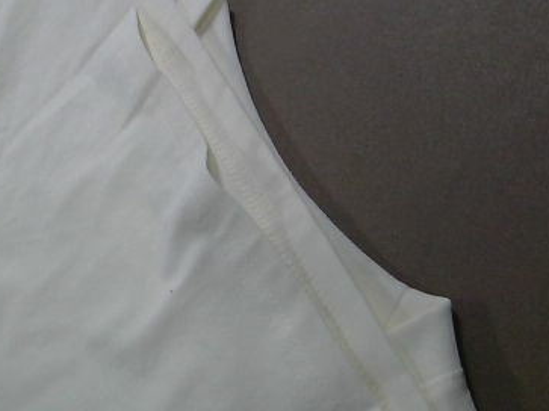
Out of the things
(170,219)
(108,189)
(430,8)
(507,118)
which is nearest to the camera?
(507,118)

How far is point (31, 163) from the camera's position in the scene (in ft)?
1.112

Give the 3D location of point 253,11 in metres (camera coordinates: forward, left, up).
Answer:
(0.304, 0.009, 0.084)

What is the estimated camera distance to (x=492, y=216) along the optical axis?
0.239 meters

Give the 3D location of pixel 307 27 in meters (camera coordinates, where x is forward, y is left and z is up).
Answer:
(0.290, -0.013, 0.073)

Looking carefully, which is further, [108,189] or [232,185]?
[108,189]

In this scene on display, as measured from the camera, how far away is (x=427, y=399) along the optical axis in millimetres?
229

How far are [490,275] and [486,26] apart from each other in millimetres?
89

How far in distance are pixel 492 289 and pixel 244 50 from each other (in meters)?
0.142

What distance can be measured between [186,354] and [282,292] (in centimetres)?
4.7

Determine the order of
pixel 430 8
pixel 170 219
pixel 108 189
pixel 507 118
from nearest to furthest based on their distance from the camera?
1. pixel 507 118
2. pixel 430 8
3. pixel 170 219
4. pixel 108 189

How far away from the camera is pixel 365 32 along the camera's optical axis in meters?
0.277

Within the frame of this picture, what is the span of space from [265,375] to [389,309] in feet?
0.170

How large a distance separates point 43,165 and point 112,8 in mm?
85

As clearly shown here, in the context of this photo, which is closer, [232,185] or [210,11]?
[232,185]

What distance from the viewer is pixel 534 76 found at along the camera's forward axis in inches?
9.61

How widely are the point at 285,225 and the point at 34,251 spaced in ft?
0.432

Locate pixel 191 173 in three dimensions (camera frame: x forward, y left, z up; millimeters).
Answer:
(293, 35, 14)

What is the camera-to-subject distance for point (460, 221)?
0.797ft

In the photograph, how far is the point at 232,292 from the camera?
0.271 meters

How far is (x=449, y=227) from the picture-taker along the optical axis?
0.244 meters

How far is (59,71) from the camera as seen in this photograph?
0.345 m

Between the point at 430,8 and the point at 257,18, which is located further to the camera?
the point at 257,18
